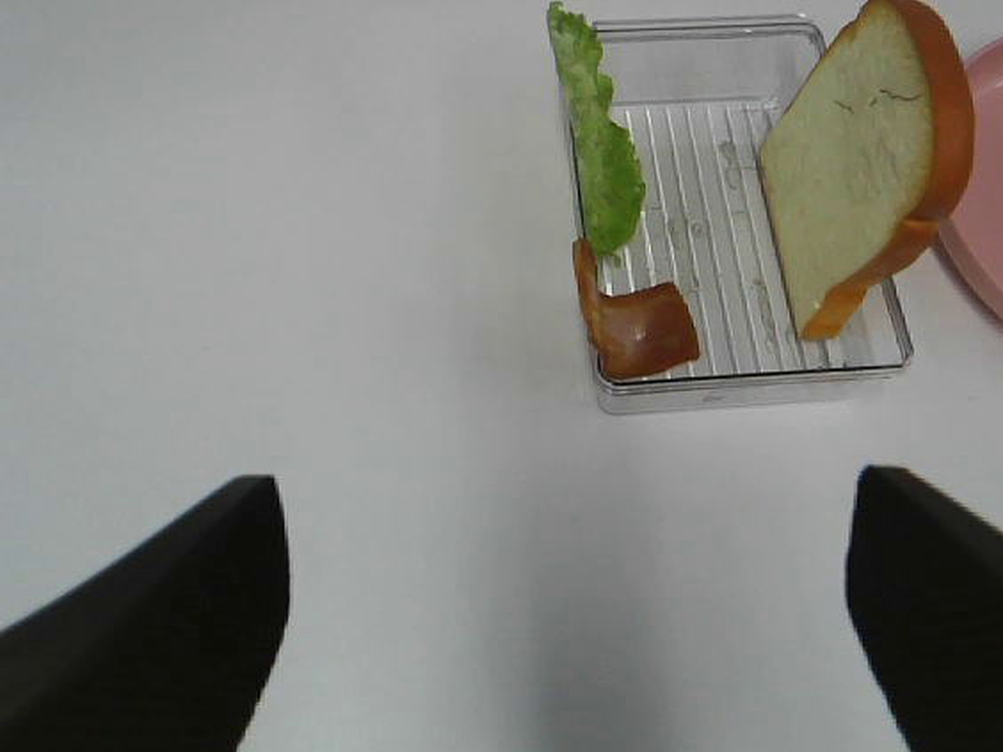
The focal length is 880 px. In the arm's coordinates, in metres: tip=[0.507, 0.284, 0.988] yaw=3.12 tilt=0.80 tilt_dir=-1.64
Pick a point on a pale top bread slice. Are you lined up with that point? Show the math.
Pale top bread slice: pixel (866, 159)
Going straight down, the gripper lands at: (514, 648)
Error right in the picture ≈ 0.135 m
Error up in the picture ≈ 0.182 m
Picture right, in the arm's axes = (cos(yaw), sin(yaw)) = (cos(3.12), sin(3.12)) = (-1.000, 0.022)
Picture up, in the arm's axes = (-sin(yaw), cos(yaw)) = (-0.022, -1.000)
Move = error right × picture right + error up × picture up = 0.135 × (-1.000, 0.022) + 0.182 × (-0.022, -1.000) = (-0.139, -0.179) m
New position = tip + move = (0.507, 0.284) + (-0.139, -0.179) = (0.368, 0.105) m
Distance to move = √((-0.139)² + (-0.179)²) = 0.227 m
Lined up (within 0.02 m)? 0.227 ≥ 0.02, so no
